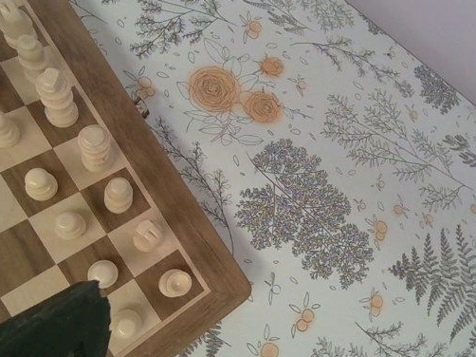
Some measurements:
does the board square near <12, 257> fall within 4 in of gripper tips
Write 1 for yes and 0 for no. 0
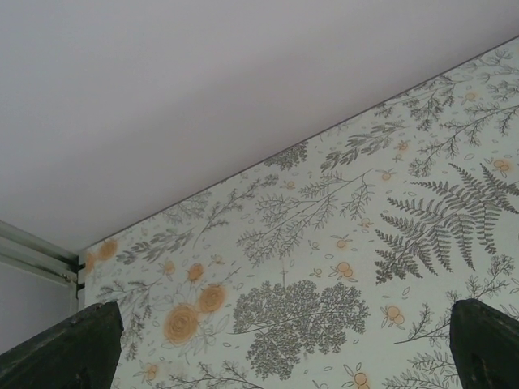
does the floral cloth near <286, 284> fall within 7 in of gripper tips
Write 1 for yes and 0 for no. 0
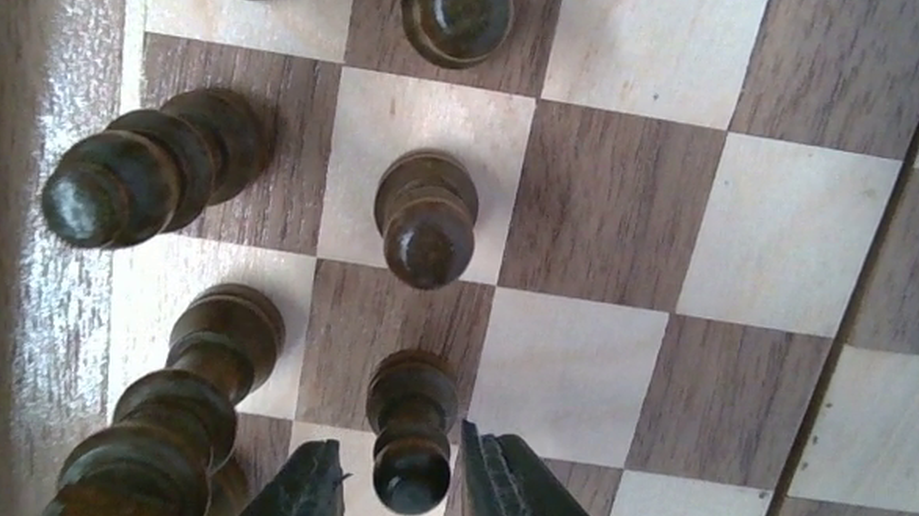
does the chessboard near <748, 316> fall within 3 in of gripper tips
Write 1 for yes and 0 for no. 1
